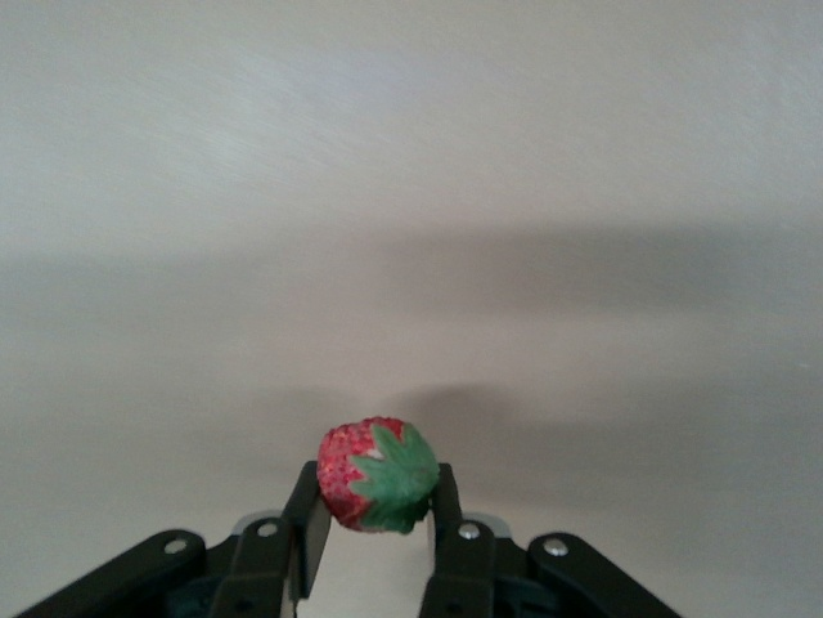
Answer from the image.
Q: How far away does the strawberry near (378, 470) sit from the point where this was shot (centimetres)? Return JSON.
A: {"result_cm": 13.7}
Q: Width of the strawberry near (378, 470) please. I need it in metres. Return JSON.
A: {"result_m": 0.034}
